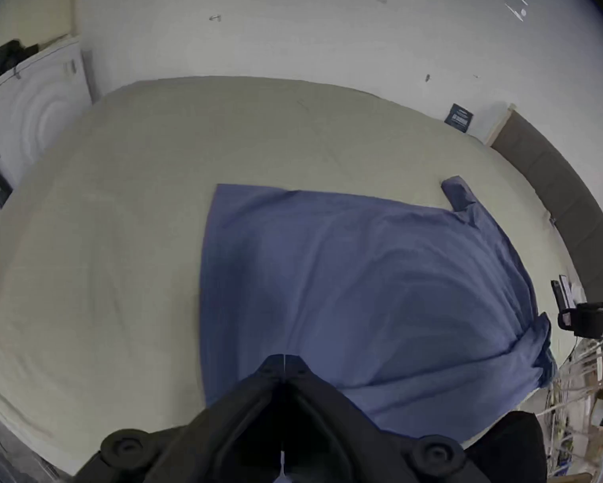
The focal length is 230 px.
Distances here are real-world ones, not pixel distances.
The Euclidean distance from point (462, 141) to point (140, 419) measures 51.5 in.
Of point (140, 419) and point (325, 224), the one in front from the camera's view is point (140, 419).
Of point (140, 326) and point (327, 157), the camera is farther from point (327, 157).
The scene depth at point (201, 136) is 15.8 in.
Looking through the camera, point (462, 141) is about 32.4 in away.
